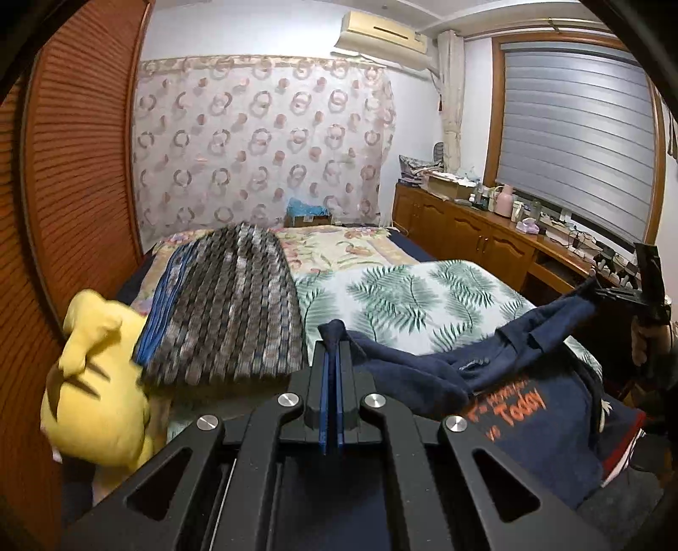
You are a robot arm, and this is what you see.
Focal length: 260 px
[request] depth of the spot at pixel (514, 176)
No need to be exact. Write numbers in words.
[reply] one hundred forty-eight centimetres
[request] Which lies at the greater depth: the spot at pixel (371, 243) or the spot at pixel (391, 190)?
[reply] the spot at pixel (391, 190)
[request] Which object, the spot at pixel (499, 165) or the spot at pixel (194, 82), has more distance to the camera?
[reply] the spot at pixel (499, 165)
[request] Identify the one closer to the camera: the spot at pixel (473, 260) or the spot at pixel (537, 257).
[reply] the spot at pixel (537, 257)
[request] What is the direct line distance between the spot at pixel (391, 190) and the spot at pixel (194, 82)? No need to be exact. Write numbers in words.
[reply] one hundred ninety centimetres
